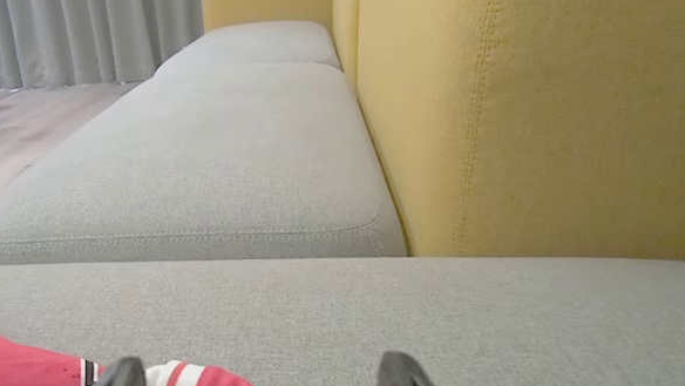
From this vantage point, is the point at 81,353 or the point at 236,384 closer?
the point at 236,384

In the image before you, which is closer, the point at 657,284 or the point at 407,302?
the point at 407,302

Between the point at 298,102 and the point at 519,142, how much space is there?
60.0 cm

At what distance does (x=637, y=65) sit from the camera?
556 mm

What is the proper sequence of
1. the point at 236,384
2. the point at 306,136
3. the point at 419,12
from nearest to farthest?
1. the point at 236,384
2. the point at 419,12
3. the point at 306,136

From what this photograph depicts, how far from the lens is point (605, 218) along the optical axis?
59.9 cm

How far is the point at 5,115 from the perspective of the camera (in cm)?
301.6

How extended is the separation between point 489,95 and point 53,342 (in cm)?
43.0

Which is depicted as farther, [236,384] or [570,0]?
[570,0]

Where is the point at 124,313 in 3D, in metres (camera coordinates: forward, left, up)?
(0.383, 0.152, -0.082)

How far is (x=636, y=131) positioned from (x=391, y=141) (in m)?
0.38

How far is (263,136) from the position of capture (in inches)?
34.80

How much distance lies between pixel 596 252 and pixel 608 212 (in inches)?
1.60

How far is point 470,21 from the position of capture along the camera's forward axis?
1.908 ft

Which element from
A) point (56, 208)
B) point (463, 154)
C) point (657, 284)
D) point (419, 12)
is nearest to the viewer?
point (657, 284)

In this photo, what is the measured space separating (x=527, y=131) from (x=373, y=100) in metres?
0.59

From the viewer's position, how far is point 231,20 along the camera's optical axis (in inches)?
115.51

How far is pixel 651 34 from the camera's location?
0.55 m

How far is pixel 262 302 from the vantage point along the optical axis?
1.328 ft

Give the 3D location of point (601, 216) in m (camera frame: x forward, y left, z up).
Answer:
(0.598, -0.244, -0.026)

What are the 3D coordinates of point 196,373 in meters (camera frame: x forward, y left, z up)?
(0.219, 0.058, -0.071)

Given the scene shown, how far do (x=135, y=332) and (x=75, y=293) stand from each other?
94 millimetres

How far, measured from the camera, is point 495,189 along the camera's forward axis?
0.60m
